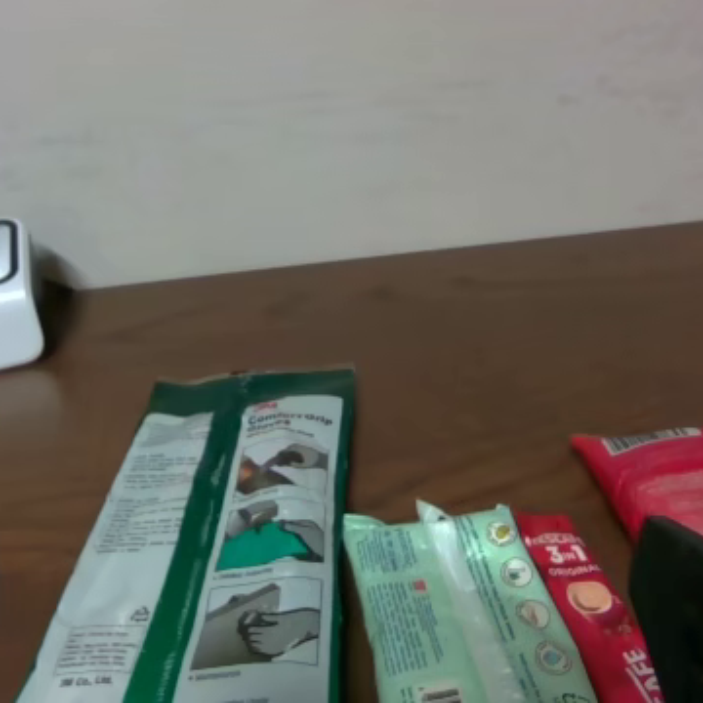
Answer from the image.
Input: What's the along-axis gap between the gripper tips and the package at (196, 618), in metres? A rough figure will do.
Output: Approximately 0.12 metres.
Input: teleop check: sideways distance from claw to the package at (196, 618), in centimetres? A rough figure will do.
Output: 4 centimetres to the left.
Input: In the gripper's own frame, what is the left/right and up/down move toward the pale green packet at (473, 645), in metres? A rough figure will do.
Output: 0.07 metres to the right / 0.13 metres down.
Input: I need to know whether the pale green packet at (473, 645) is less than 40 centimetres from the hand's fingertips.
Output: yes
